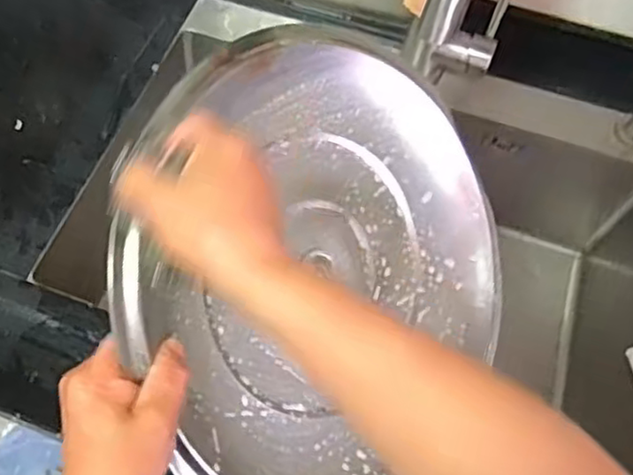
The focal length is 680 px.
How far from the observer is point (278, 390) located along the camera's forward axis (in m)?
0.468

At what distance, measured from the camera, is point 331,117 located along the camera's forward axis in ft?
1.629

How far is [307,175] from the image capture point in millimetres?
491

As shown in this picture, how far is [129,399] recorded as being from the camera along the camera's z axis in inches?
14.02

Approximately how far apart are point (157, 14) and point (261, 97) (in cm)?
39.4

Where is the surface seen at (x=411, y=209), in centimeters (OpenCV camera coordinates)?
(7.4, -2.4, 55.5)

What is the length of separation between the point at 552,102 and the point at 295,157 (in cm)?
41.0

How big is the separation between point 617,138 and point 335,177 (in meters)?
0.387

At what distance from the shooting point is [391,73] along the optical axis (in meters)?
0.511

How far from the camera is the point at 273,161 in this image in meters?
0.469

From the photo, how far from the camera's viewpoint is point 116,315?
364 millimetres

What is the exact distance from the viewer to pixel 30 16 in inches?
30.88

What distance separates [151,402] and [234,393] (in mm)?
91

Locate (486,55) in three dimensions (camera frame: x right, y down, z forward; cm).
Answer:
(16.9, -18.6, 69.7)

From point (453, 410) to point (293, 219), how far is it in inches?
8.60

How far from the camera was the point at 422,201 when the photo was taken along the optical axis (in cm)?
55.7

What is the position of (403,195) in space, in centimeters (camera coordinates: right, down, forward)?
(6.7, -3.5, 54.9)
